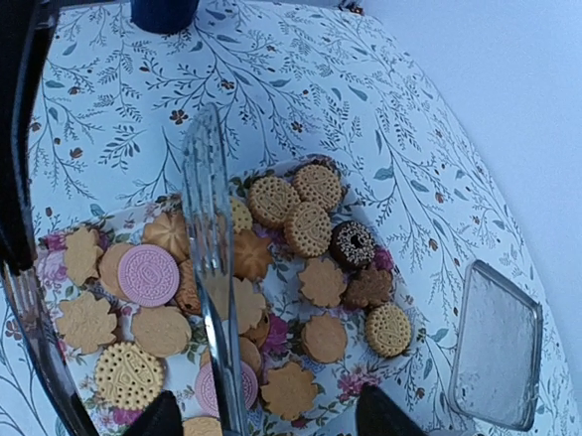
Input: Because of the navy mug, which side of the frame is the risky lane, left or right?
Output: Left.
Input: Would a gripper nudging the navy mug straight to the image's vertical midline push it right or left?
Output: Right.
